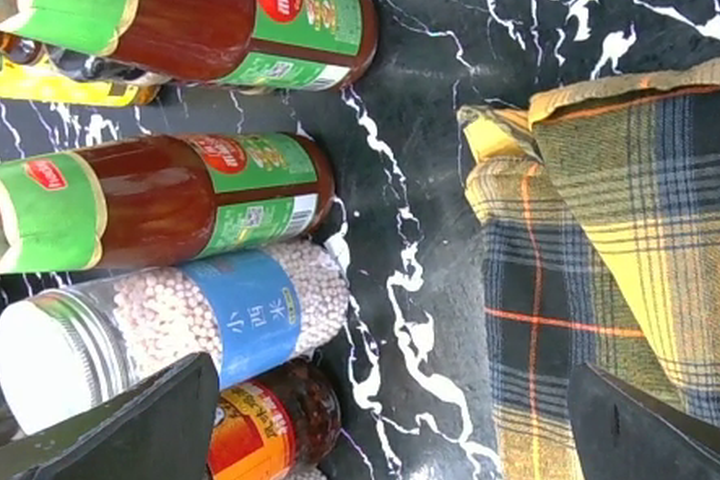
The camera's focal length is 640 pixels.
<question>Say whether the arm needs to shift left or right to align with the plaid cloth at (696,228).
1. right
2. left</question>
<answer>1</answer>
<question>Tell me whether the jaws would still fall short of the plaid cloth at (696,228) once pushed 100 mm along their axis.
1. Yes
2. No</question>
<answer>2</answer>
